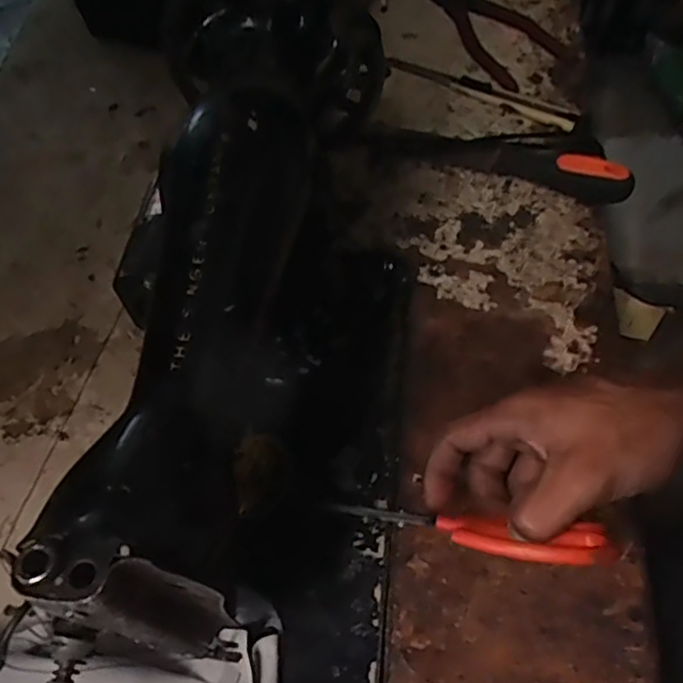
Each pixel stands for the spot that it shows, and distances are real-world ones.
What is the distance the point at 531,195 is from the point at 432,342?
0.161 metres

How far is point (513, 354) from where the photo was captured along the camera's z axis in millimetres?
444

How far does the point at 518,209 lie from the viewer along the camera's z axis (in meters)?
0.516

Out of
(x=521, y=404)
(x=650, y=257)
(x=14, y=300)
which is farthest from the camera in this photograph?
(x=650, y=257)

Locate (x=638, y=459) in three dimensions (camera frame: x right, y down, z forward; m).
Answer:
(0.135, 0.054, 0.284)

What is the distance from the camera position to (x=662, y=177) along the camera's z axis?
114.5 centimetres

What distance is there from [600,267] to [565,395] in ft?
0.669

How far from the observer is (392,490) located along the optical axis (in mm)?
404

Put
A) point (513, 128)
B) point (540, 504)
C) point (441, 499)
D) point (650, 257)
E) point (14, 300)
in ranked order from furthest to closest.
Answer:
point (650, 257), point (513, 128), point (14, 300), point (441, 499), point (540, 504)

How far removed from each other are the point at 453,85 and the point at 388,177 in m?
0.120

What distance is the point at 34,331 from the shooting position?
48.9 cm

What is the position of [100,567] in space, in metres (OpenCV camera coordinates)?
(-0.077, 0.073, 0.204)

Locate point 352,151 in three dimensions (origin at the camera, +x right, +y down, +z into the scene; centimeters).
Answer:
(1.0, -15.5, 53.2)

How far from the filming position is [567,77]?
58.1cm

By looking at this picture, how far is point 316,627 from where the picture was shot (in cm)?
36.5

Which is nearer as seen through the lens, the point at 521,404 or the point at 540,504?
the point at 540,504

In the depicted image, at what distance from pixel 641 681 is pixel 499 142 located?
403 mm

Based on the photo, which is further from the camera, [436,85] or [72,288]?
[436,85]

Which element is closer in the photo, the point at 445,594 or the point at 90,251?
the point at 445,594

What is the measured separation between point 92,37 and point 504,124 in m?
0.424

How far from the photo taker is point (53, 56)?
664mm

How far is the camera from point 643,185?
3.844ft

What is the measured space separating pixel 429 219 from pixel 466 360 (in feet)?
0.440
